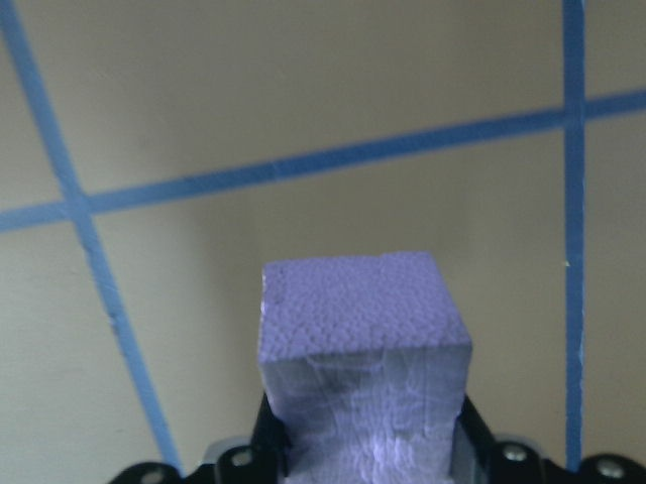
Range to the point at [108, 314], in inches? 11.0
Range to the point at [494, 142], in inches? 10.1
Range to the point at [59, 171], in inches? 10.0
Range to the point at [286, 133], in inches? 10.0
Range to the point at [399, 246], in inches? 10.7
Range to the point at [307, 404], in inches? 4.9
